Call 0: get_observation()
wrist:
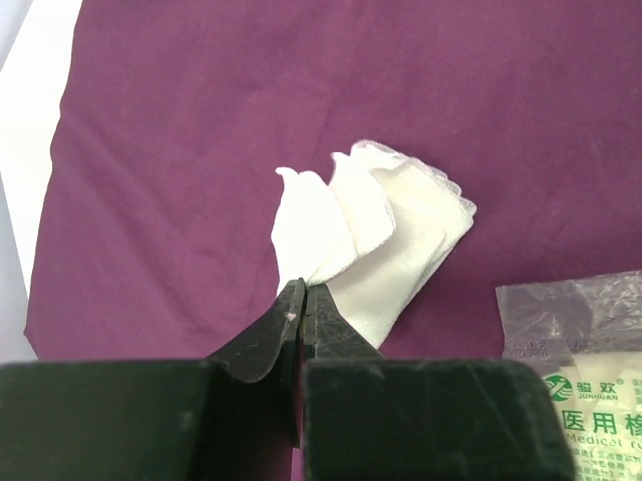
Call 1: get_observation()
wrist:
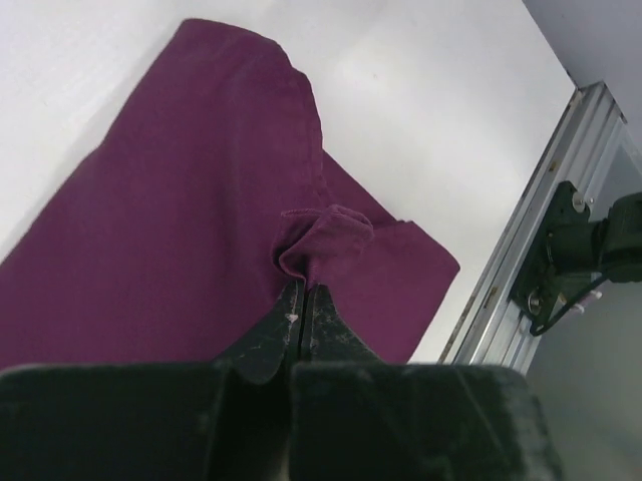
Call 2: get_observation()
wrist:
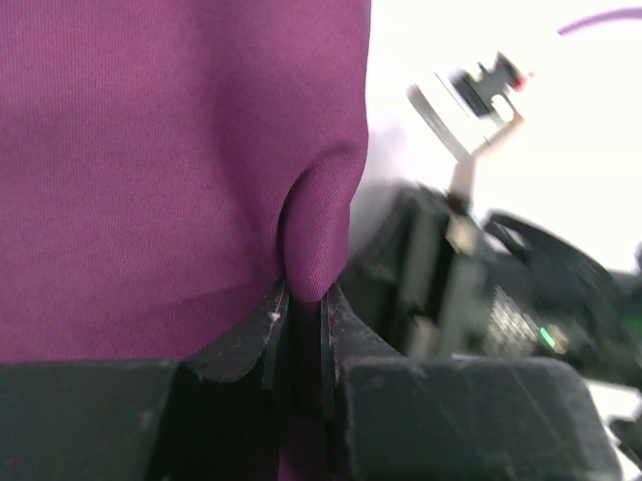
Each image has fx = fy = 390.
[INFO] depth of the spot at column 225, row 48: 127 mm
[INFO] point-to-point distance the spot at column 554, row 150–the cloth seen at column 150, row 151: 267 mm
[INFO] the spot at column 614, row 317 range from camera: 152 mm
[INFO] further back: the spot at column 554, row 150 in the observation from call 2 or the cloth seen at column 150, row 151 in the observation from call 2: the spot at column 554, row 150 in the observation from call 2
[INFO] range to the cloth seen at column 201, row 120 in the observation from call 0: 252 mm
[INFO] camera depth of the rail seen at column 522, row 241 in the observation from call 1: 483 mm
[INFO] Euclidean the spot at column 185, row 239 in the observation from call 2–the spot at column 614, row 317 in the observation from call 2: 169 mm
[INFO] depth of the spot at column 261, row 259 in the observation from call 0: 229 mm
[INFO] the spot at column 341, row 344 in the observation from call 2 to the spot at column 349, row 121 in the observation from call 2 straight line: 71 mm
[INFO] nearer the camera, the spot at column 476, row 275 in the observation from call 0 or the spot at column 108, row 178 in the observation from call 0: the spot at column 476, row 275 in the observation from call 0
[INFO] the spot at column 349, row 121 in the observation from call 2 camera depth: 123 mm
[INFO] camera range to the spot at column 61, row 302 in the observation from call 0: 409 mm
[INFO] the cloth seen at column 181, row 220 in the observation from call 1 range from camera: 273 mm
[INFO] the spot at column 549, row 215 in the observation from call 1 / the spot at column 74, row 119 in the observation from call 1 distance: 525 mm
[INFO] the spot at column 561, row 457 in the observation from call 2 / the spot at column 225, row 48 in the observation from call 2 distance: 136 mm
